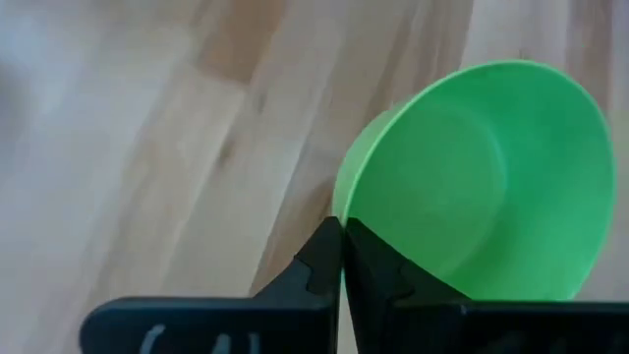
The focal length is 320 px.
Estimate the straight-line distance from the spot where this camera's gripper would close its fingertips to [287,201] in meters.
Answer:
0.075

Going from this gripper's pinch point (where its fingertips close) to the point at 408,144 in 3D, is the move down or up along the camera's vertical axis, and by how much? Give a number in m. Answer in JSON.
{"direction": "up", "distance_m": 0.035}

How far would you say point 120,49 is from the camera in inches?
7.16

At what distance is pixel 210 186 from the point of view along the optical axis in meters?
0.173

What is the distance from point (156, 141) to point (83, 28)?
0.266ft

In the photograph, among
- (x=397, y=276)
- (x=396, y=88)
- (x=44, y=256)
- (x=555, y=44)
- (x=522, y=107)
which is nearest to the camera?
(x=397, y=276)

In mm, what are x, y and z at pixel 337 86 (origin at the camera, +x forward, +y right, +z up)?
(204, 13, 61)

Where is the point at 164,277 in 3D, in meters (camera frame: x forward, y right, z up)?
(0.158, -0.076, -0.048)

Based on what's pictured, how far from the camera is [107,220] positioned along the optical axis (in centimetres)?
15.9

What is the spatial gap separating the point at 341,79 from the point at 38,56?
171mm

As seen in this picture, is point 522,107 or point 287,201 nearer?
point 522,107

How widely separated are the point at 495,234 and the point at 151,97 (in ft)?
0.638

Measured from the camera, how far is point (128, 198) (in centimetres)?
16.4

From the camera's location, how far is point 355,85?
0.206m

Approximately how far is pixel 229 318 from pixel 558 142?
0.491ft

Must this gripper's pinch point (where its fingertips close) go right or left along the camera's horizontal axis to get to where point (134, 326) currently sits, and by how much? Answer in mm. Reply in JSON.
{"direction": "left", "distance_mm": 30}

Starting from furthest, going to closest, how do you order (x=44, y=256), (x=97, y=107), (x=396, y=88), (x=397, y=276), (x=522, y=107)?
(x=396, y=88) → (x=97, y=107) → (x=44, y=256) → (x=522, y=107) → (x=397, y=276)

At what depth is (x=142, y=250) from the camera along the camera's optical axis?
0.159 m

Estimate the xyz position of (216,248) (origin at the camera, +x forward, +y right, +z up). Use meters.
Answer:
(0.166, -0.052, -0.035)

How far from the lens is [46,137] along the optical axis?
16.3 cm

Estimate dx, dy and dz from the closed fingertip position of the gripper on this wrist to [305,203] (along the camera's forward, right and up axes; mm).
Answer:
(71, -17, 7)

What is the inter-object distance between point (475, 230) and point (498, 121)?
0.169 ft

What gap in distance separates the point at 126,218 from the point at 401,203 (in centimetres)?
13.6

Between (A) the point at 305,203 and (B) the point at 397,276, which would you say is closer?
(B) the point at 397,276

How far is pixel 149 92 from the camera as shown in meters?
0.179

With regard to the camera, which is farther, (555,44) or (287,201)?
(555,44)

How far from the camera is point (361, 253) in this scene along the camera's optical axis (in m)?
0.079
